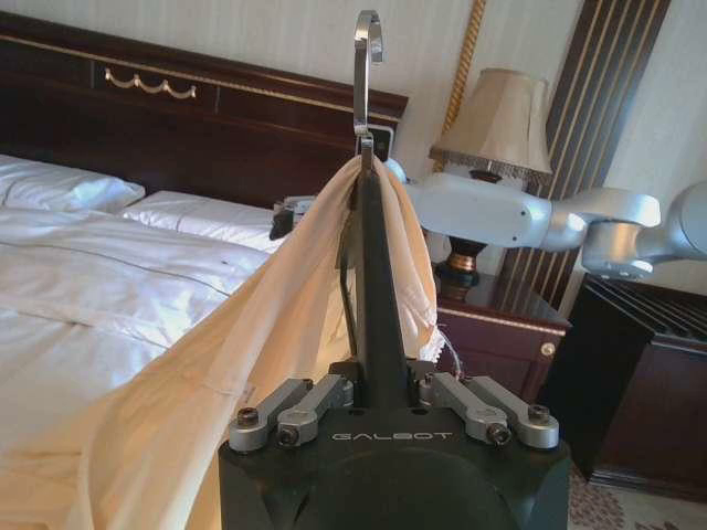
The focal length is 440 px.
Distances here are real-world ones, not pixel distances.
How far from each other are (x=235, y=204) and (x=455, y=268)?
2.818 ft

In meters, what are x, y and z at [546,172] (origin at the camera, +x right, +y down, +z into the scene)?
(0.630, -0.323, 1.433)

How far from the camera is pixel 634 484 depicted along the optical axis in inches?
62.16

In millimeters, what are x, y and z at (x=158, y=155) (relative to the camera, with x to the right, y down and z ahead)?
(-788, -462, 1732)

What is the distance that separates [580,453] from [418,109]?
147.1cm

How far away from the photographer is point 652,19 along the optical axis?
1.58m

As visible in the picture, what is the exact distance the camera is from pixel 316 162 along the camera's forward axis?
1.74 meters

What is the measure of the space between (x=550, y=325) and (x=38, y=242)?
4.686 ft

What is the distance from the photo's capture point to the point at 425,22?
5.352 ft

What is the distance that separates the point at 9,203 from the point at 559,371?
213.4cm

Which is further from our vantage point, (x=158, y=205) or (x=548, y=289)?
(x=548, y=289)

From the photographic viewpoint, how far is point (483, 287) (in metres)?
1.63

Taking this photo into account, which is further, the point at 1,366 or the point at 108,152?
the point at 108,152

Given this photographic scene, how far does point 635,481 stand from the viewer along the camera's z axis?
1.58 meters

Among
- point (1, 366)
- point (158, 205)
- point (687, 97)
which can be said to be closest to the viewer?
point (1, 366)

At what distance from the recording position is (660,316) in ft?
5.18

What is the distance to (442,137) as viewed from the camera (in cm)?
153.6

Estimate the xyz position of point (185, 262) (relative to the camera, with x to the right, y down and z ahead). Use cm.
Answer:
(-39.3, -1.9, 100.1)

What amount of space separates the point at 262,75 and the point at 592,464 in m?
1.89

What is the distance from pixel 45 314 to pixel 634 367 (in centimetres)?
166.3

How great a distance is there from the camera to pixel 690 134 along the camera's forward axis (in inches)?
67.89

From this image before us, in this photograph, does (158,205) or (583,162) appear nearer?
(158,205)

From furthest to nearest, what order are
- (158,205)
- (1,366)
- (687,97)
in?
(687,97) > (158,205) > (1,366)
